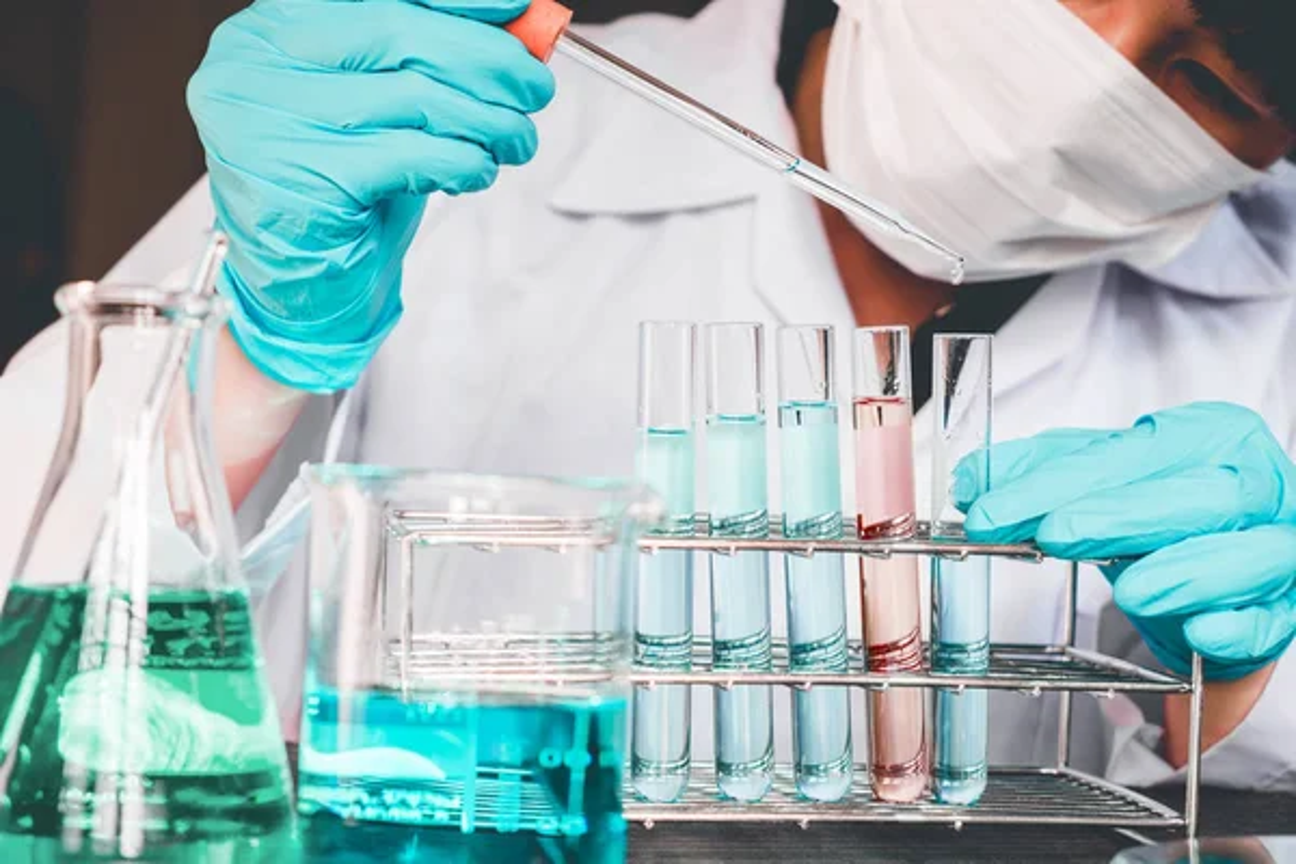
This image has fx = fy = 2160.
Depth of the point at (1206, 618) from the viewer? In camera coordinates, the point at (1206, 618) has a depth of 735 mm.
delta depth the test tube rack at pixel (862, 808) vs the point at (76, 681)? From the camera, the test tube rack at pixel (862, 808) is more distant than the point at (76, 681) by 184 mm.
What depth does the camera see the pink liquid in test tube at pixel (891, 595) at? Along the camera's viewing axis, the pink liquid in test tube at pixel (891, 595) is 676 mm out.
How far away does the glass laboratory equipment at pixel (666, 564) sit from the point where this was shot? Relative to the camera, the glass laboratory equipment at pixel (666, 564) sits at a depth of 660 mm.
